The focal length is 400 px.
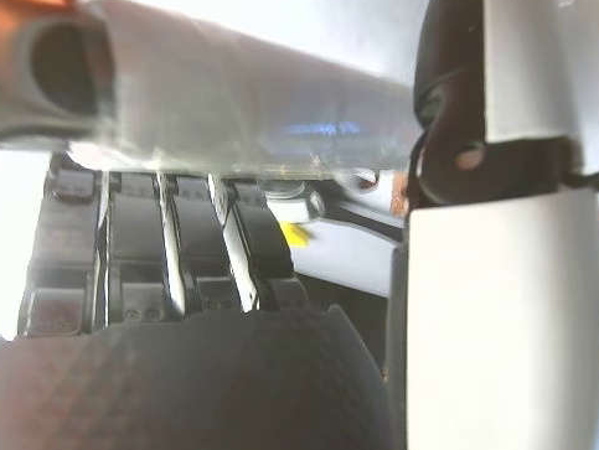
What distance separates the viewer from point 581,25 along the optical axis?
0.15m

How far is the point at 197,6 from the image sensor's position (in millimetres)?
195

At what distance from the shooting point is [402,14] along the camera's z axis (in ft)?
0.57

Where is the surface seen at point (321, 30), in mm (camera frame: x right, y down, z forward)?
(10, -91, 192)

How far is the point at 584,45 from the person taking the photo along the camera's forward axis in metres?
0.16

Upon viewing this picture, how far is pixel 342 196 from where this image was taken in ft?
1.21

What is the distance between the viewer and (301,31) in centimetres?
19.6

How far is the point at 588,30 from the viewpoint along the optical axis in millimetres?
154

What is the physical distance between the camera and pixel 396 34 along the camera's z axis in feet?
0.60

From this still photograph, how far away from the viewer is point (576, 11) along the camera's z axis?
148 millimetres
